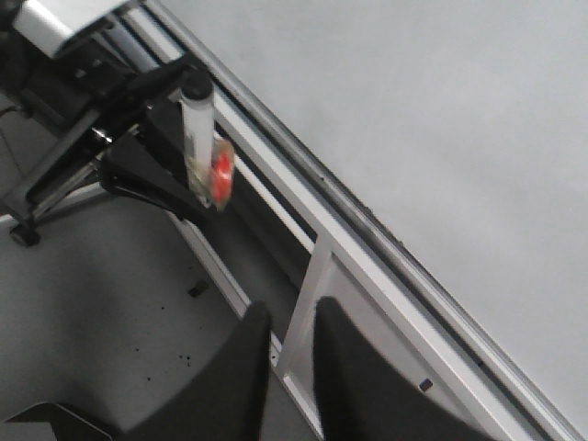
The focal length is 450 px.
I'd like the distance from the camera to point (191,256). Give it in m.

1.261 m

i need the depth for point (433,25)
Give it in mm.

226 mm

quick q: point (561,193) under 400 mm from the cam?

yes

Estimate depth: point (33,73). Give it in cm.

25.5 cm

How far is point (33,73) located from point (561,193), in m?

0.282 m

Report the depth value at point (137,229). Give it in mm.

1290 mm

